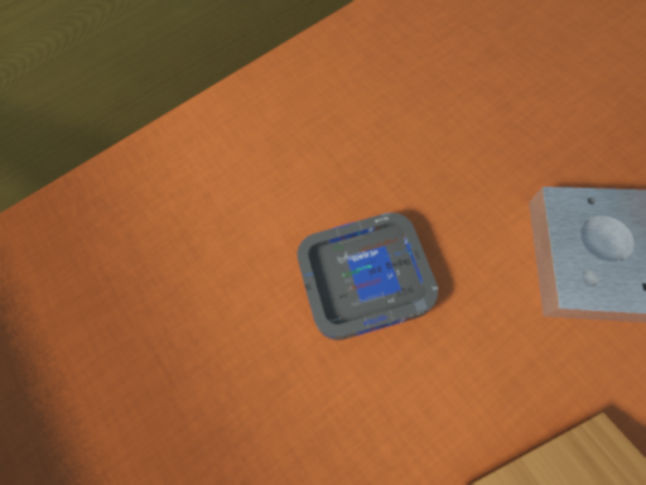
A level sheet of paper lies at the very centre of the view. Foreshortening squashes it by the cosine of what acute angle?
23°
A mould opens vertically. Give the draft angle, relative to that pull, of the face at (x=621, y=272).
90°
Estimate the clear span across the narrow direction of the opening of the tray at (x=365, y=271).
5.8cm
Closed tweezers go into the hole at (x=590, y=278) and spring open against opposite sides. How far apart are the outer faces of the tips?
1.0cm
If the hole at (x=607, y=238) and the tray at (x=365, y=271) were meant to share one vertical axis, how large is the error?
15.6cm
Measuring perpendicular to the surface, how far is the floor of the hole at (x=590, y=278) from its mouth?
0.6cm
